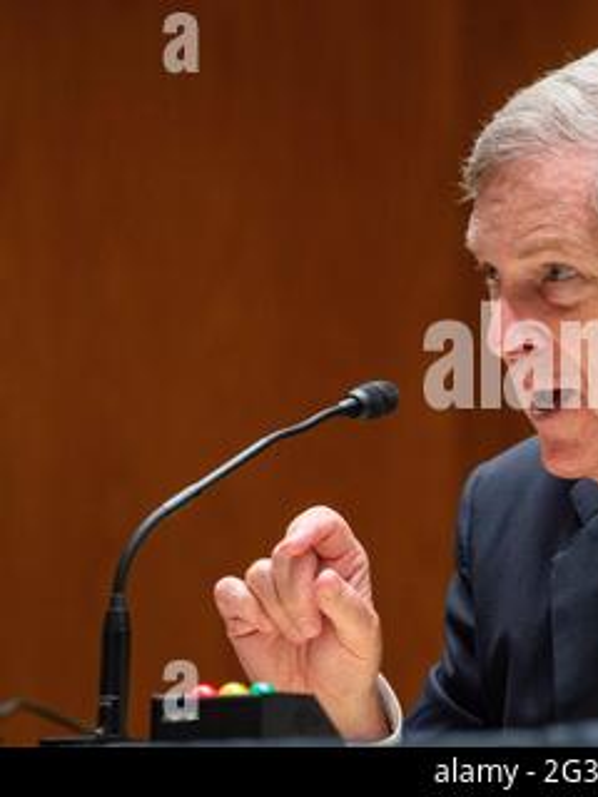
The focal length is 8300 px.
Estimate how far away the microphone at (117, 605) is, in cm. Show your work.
Edges: (391, 383), (99, 734)
Physical span parallel to the image plane ≈ 23.6 cm
Span in pixels = sqrt((391 - 99)^2 + (734 - 383)^2) = 457 px
Distance = focal length * physical span / span in pixels = 8300 * 23.6 / 457 = 428.6 cm
